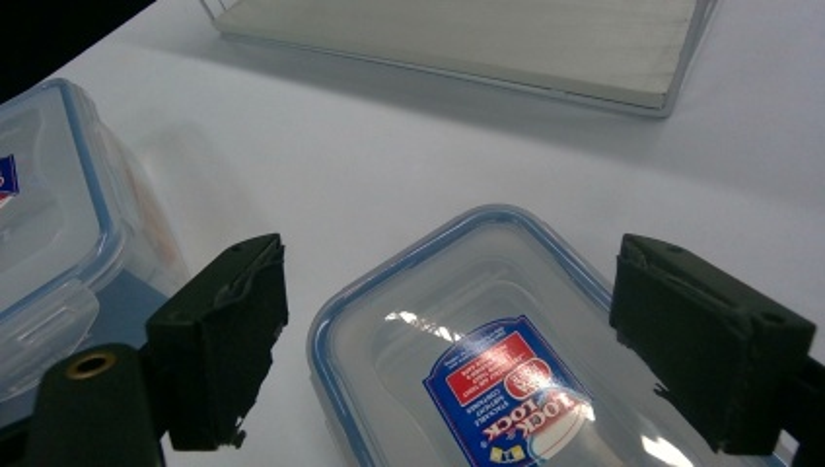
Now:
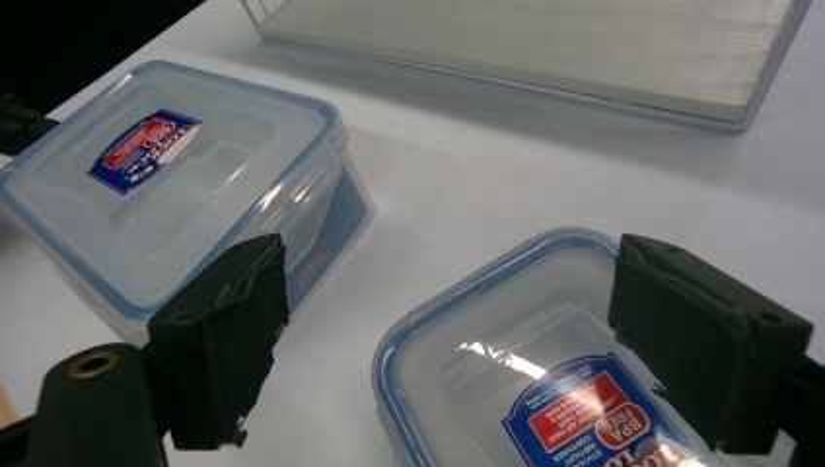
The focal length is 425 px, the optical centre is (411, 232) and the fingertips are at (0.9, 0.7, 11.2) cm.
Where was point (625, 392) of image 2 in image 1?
[533, 349]
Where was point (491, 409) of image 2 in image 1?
[413, 371]
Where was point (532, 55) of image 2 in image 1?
[477, 48]
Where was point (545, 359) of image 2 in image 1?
[464, 323]
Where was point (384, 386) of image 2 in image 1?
[317, 355]
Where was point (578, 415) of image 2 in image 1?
[490, 371]
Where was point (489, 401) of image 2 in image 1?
[412, 364]
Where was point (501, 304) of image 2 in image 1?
[427, 276]
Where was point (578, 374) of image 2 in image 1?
[493, 336]
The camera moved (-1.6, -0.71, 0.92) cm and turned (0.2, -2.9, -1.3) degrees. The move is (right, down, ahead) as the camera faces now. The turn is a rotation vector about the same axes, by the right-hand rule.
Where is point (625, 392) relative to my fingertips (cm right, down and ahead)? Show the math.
Match in image 1: (533, 349)
Lens distortion: small
Without the rotation = (533, 349) rotated by (-0.2, 2.9, 1.3) degrees = (554, 356)
Disparity in x = 554 - 625 = -71 px
Pixels from centre = 554 - 411 = 143 px
Depth = (focal length × move right - pixels from centre × move ahead) / disparity = (425 × (-1.6) - 143 × 0.92) / (-71) = (-680 - 131.56) / (-71) = -811.56 / (-71) = 11.4 cm
Right of the camera = (x - centre x) × depth / focal length = (625 - 411) × 11.4 / 425 = 5.7 cm
Down from the camera = (y - centre y) × depth / focal length = (392 - 232) × 11.4 / 425 = 4.3 cm
From the fingertips = (right, down, depth) - fingertips = (5.7, 4.3, 11.4) - (0.9, 0.7, 11.2) = (4.8, 3.6, 0.2) cm
Is that point where the fingertips would close? no
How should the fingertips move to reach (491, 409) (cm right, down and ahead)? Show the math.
Match in image 1: (413, 371)
Lens distortion: small
Without the rotation = (413, 371) rotated by (-0.2, 2.9, 1.3) degrees = (431, 373)
Disparity in x = 431 - 491 = -60 px
Pixels from centre = 431 - 411 = 20 px
Depth = (focal length × move right - pixels from centre × move ahead) / disparity = (425 × (-1.6) - 20 × 0.92) / (-60) = (-680 - 18.4) / (-60) = -698.4 / (-60) = 11.6 cm
Right of the camera = (x - centre x) × depth / focal length = (491 - 411) × 11.6 / 425 = 2.2 cm
Down from the camera = (y - centre y) × depth / focal length = (409 - 232) × 11.6 / 425 = 4.8 cm
From the fingertips = (right, down, depth) - fingertips = (2.2, 4.8, 11.6) - (0.9, 0.7, 11.2) = (1.3, 4.1, 0.4) cm
Is that point where the fingertips would close? no
